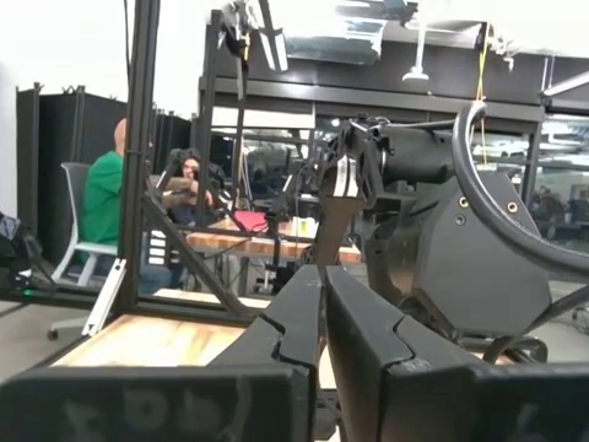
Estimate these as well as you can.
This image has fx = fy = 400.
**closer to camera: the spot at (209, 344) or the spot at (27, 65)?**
spot at (209, 344)

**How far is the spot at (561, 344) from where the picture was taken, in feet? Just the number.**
10.5

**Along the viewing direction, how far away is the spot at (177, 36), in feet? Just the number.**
11.8

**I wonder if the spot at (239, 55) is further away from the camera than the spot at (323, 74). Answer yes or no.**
no

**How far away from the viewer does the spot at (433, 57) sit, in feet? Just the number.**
13.3

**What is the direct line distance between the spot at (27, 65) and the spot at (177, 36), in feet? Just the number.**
4.5

